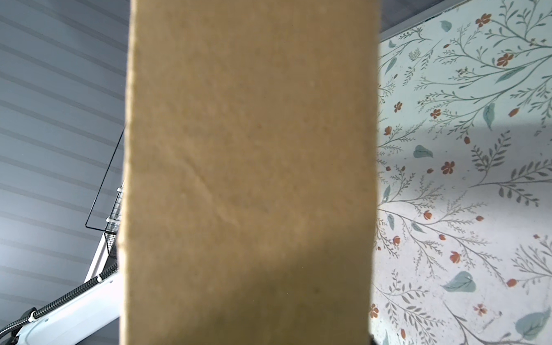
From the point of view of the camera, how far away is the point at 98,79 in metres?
0.641

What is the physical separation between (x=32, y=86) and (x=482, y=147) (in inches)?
33.85

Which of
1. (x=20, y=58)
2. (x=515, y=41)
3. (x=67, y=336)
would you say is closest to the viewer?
(x=515, y=41)

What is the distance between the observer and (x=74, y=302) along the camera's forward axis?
38.3 centimetres

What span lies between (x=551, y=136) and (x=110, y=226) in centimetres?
79.2

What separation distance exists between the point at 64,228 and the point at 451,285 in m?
0.774

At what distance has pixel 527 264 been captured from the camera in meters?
0.276

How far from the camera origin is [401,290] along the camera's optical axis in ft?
1.226

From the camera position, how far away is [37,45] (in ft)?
1.916

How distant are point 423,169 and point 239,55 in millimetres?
401

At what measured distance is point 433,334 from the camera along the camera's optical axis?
328mm

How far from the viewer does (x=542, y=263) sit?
267 mm

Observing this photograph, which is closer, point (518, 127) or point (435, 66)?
point (518, 127)

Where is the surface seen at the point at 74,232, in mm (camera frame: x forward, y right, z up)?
(654, -499, -137)

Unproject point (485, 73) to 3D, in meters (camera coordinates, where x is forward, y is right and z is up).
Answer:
(0.357, 0.255, 0.116)

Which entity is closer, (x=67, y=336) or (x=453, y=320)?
(x=453, y=320)

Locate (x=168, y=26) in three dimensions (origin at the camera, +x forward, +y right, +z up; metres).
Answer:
(0.049, -0.020, 0.026)

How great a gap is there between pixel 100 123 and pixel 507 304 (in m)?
0.782

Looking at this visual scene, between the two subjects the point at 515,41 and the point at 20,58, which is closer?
the point at 515,41

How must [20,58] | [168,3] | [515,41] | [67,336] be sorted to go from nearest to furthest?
1. [168,3]
2. [515,41]
3. [67,336]
4. [20,58]

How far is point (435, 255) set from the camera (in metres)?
0.349

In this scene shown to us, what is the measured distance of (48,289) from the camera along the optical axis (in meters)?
0.645

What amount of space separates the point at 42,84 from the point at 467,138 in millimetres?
834
